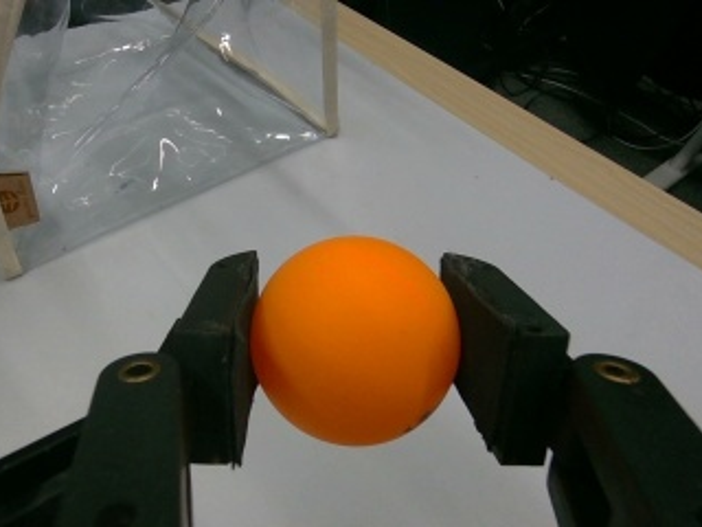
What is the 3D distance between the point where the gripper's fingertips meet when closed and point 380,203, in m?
0.228

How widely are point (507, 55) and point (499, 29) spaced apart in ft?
0.382

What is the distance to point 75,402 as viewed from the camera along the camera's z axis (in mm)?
217

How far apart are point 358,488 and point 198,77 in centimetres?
35.6

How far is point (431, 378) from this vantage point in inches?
3.25

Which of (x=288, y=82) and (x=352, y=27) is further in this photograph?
(x=352, y=27)

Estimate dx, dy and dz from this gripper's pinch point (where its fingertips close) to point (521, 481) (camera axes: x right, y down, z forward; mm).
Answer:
(79, 94, 113)

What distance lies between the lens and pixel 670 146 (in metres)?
1.561

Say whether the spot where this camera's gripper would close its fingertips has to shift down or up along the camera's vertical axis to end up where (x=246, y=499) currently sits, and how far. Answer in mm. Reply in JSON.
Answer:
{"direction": "down", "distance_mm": 96}

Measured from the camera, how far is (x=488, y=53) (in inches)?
64.55

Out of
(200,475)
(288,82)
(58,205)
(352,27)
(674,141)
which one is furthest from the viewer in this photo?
(674,141)

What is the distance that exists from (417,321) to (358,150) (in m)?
0.304

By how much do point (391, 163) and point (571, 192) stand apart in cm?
13.5

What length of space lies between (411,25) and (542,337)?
174.9cm

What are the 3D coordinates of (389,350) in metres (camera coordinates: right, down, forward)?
(0.006, 0.014, 0.079)

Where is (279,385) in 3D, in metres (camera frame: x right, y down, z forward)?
(-0.013, 0.021, 0.083)

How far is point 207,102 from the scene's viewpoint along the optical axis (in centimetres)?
38.7

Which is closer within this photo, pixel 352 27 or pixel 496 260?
pixel 496 260

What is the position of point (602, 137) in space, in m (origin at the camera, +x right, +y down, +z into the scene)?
(0.798, -0.403, 1.588)

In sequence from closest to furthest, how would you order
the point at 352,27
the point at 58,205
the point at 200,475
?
the point at 200,475
the point at 58,205
the point at 352,27

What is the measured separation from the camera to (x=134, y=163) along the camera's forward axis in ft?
1.075

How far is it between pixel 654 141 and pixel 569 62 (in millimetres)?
452

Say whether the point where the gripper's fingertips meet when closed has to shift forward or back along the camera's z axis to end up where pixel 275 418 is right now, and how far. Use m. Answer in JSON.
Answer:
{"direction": "forward", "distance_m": 0.115}

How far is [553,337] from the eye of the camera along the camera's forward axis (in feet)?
0.238

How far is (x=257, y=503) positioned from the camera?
0.203 metres

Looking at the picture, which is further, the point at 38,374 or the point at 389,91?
the point at 389,91

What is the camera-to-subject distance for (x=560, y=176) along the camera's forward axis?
0.414 metres
